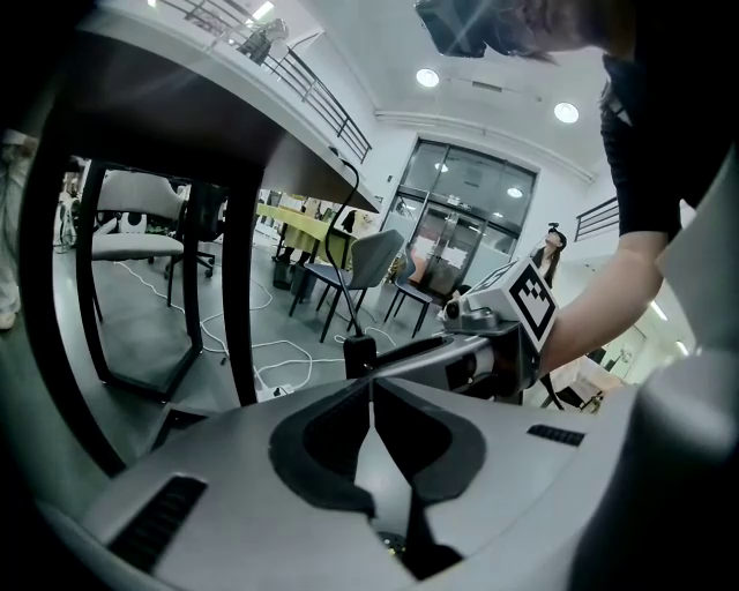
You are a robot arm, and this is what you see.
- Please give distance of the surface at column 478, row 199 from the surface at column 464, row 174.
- about 79cm
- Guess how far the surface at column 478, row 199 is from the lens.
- about 376cm
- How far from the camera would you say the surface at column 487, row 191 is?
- about 365cm
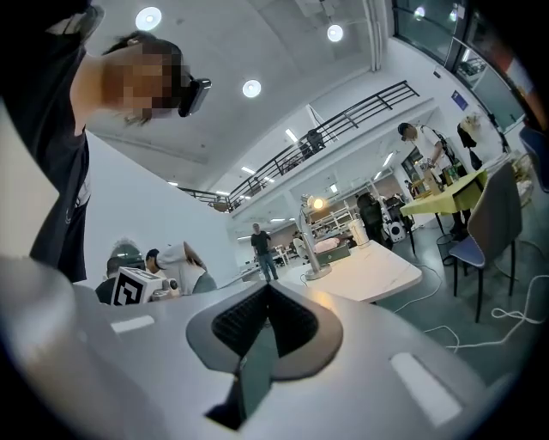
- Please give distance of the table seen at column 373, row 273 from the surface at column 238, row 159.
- about 609cm
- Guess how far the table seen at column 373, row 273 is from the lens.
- about 36cm
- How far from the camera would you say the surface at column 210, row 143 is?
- about 473cm
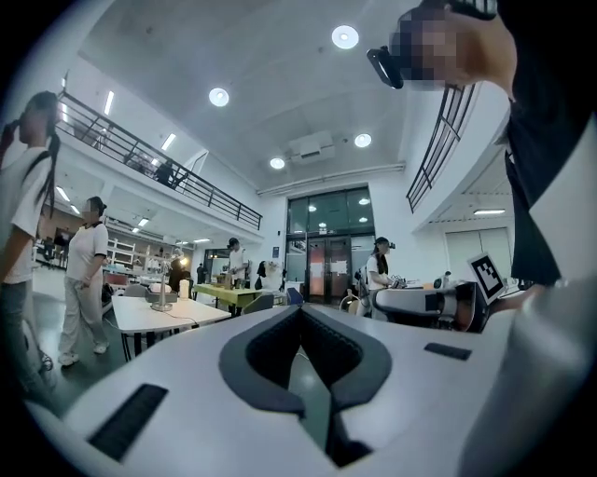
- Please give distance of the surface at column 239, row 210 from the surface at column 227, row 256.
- about 269cm
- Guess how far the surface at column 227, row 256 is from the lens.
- about 647cm
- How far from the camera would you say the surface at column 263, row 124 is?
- about 391cm
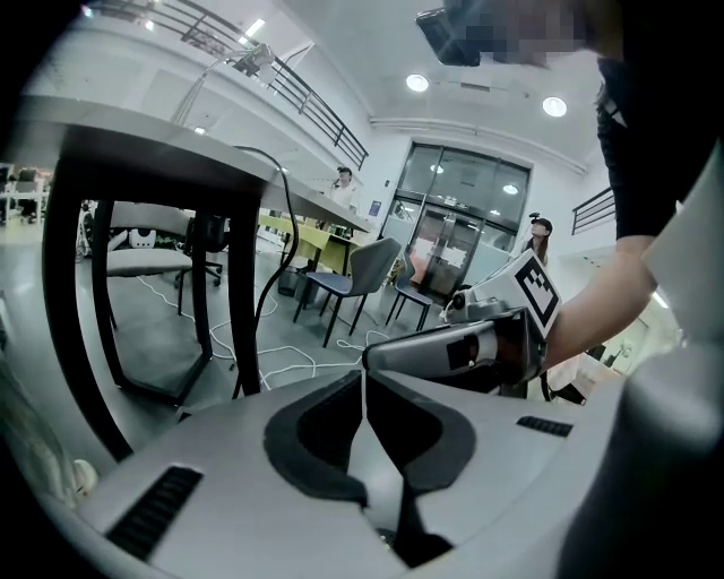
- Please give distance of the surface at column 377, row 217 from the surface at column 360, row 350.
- about 424cm
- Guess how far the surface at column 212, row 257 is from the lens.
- about 190cm
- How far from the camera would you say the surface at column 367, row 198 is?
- about 472cm
